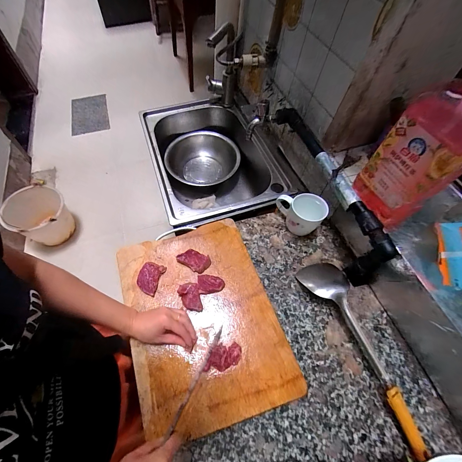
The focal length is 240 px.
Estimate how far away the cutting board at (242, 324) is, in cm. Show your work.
Edge pixels: (176, 236), (230, 426)
True span ≈ 40.5 cm
Apparent span = sqrt((230 - 176)^2 + (426 - 236)^2) = 198 px
Distance = focal length * true span / apparent span = 240 * 40.5 / 198 = 49.1 cm
